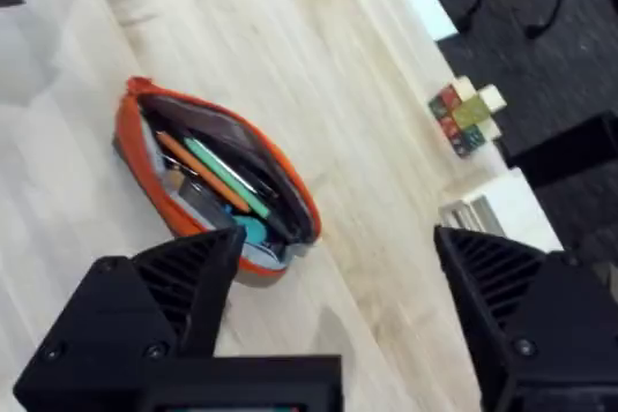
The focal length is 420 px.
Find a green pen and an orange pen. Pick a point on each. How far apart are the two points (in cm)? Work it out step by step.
Green pen: pixel (205, 154), depth: about 42.1 cm
Orange pen: pixel (168, 141), depth: about 40.9 cm
Difference in the image plane: about 3.4 cm
Depth difference = 42.1 - 40.9 = 1.2 cm
Distance = sqrt(difference in the image plane^2 + depth difference^2) = sqrt(3.4^2 + 1.2^2) = 3.6 cm
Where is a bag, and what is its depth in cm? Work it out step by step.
Location: (163, 118)
Opposite edges: (116, 129), (320, 231)
Size in the image = sqrt((320 - 116)^2 + (231 - 129)^2) = 228 px
Real size: about 21.8 cm
Distance from the camera = focal length * real size / size in the image = 420 * 21.8 / 228 = 40.2 cm
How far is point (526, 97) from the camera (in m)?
2.093
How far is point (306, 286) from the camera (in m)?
0.470
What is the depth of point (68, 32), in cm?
44.8
